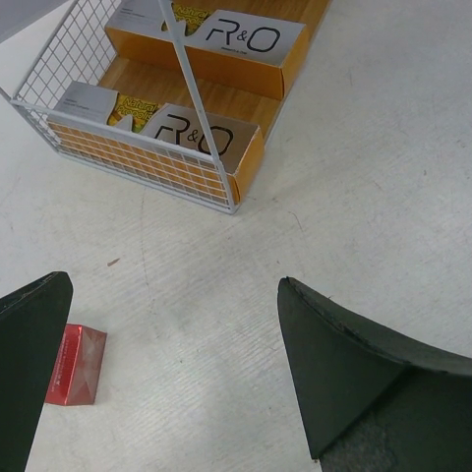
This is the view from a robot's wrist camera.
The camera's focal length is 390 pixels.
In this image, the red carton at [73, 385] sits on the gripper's left.
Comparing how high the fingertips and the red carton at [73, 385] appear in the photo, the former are higher.
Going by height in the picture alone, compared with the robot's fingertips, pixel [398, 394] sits lower.
